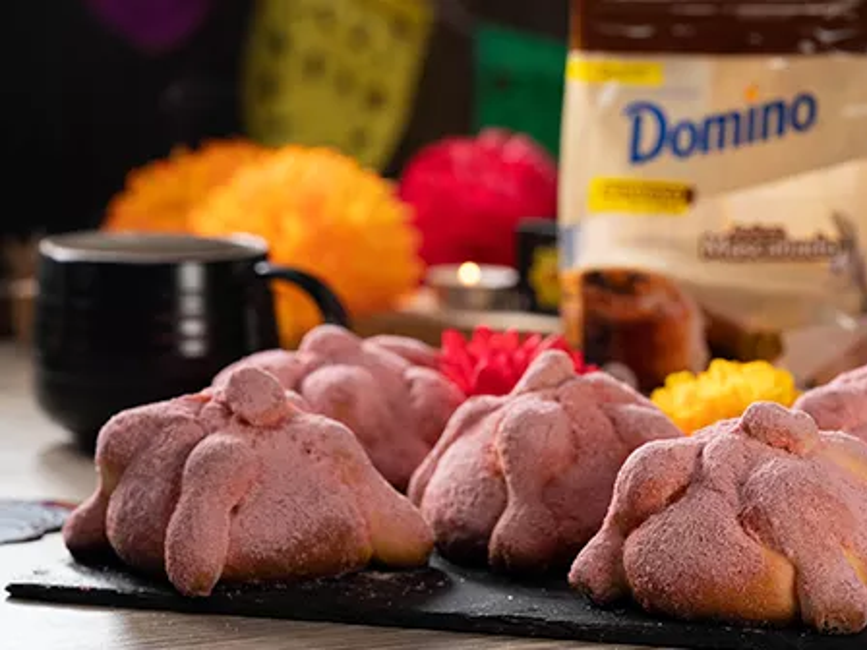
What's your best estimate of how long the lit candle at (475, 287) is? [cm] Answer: About 3.8 cm.
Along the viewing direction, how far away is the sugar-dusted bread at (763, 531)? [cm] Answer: Around 86.4 cm.
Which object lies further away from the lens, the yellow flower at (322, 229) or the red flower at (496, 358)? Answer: The yellow flower is the more distant one.
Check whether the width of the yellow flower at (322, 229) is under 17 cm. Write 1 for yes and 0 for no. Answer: 1
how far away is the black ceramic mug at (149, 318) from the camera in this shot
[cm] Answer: It's about 109.6 cm away.
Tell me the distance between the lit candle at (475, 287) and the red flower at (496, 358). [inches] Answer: Approximately 12.4 in.
